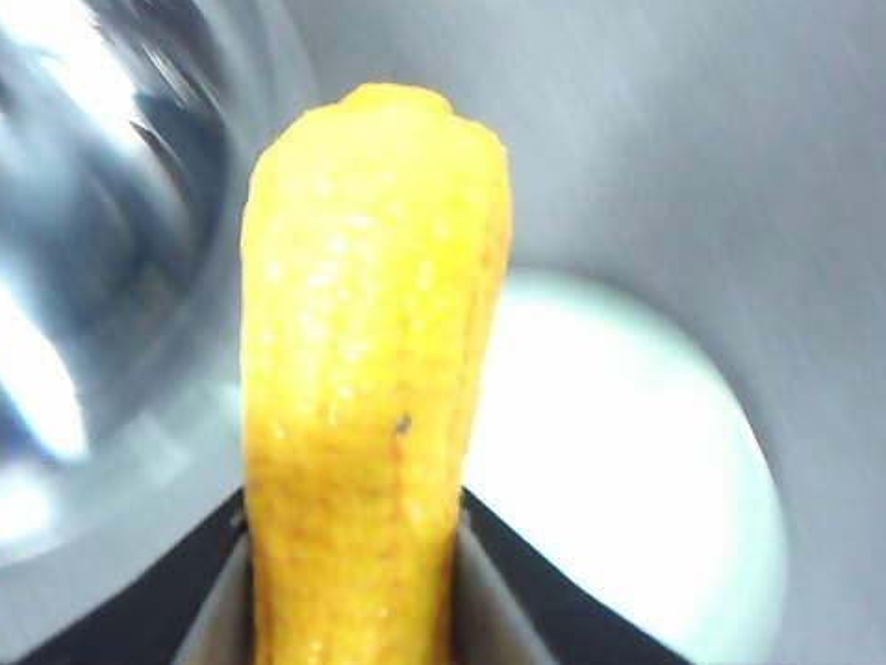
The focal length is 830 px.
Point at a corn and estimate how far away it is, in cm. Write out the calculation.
Position in the image: (377, 219)
Edges: (245, 439), (468, 439)
Apparent size = 468 - 245 = 223 px
True size ~ 2.9 cm
Depth = focal length * true size / apparent size = 830 * 2.9 / 223 = 10.8 cm
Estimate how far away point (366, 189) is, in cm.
10.1
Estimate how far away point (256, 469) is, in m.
0.108
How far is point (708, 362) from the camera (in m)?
0.344
